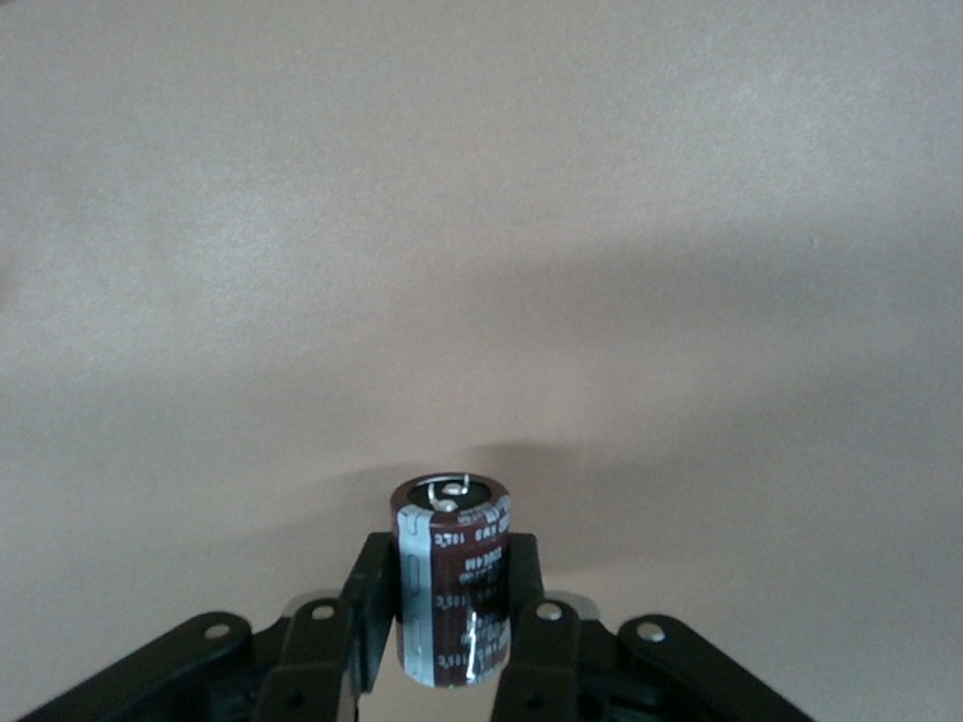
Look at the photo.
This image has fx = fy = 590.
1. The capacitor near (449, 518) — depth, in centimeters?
13.4 cm
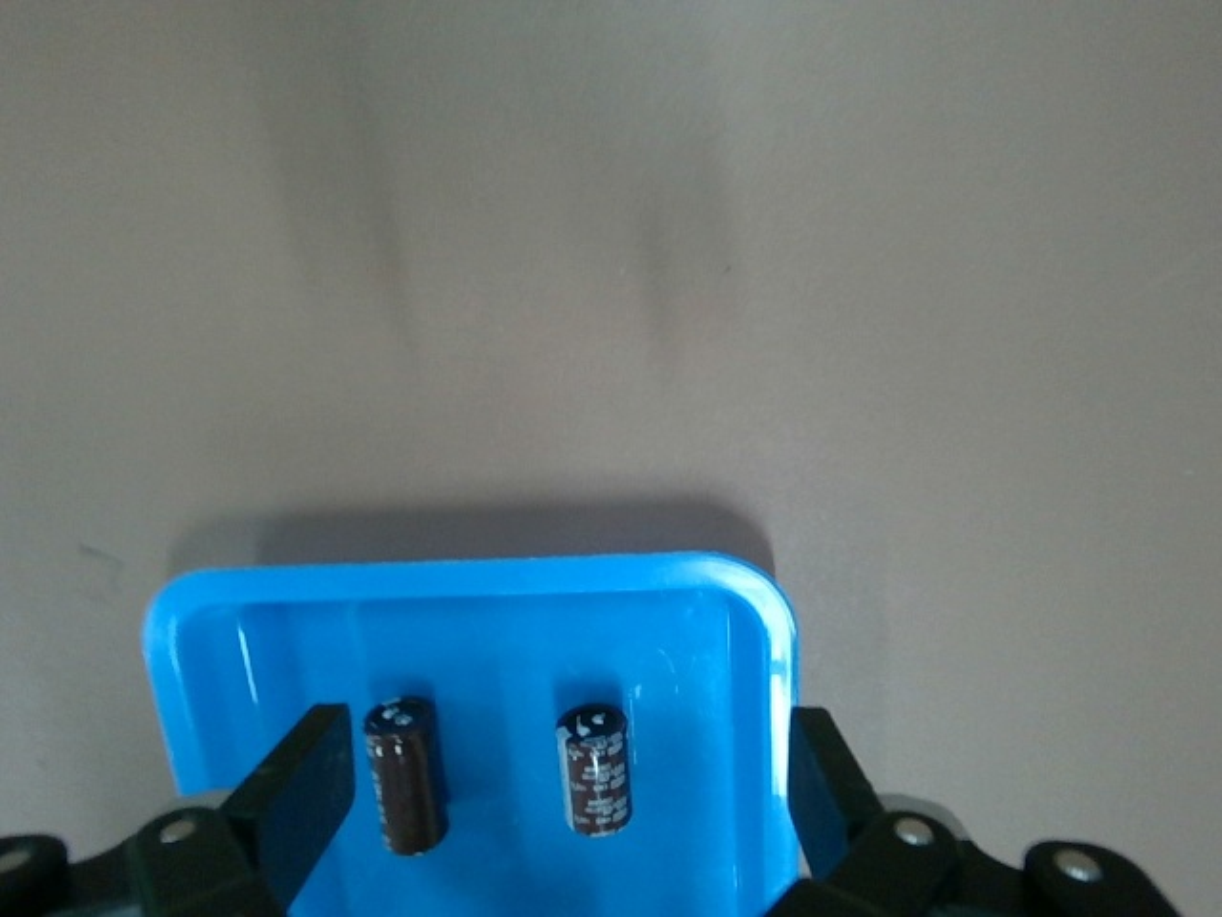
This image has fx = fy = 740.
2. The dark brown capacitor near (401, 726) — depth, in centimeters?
31.0 cm
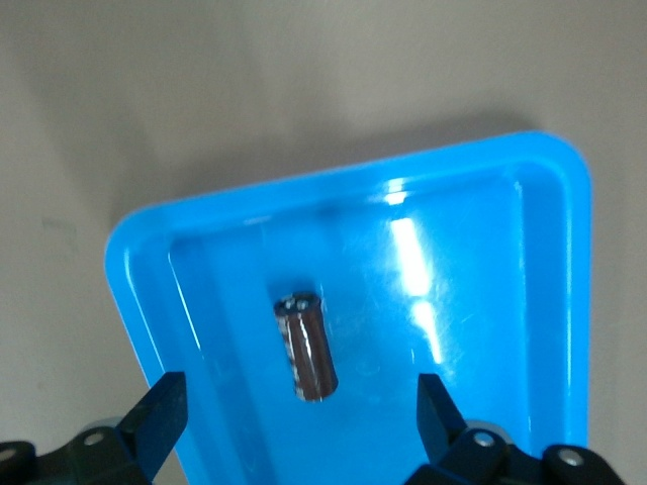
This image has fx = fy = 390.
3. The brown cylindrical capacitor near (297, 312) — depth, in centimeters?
22.5 cm
